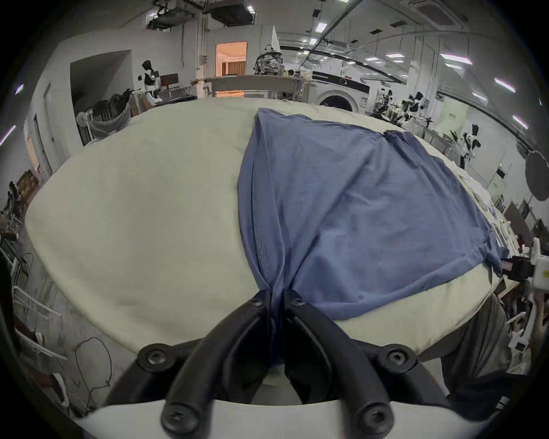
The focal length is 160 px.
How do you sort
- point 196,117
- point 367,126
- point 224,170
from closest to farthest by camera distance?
point 224,170 → point 196,117 → point 367,126

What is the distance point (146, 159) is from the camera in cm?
21.2

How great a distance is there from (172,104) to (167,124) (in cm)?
54.3

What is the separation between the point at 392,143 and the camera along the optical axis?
372 mm

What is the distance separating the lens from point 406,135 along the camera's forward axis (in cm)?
39.3

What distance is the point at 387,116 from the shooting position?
456.5 centimetres

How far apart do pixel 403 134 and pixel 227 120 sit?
56.4 centimetres

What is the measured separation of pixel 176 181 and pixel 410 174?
0.43 metres

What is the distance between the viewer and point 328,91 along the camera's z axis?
114.1 cm

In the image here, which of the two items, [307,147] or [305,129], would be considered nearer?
[307,147]

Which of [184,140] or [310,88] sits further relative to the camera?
[310,88]

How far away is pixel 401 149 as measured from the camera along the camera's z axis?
0.35m

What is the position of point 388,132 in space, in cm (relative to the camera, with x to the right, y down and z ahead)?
(37.8, -29.2, 40.4)

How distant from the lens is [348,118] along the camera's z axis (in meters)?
0.58

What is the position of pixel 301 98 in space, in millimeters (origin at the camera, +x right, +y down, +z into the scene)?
(241, -1112, 1210)

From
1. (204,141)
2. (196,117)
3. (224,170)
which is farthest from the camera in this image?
(196,117)

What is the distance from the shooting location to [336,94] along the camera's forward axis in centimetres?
115.6

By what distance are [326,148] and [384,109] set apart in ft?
23.94

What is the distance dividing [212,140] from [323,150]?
0.659 feet

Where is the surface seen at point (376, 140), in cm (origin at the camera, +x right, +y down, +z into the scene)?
(28.1, -22.1, 36.1)

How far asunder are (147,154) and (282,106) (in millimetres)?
566

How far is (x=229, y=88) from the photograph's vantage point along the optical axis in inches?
40.90
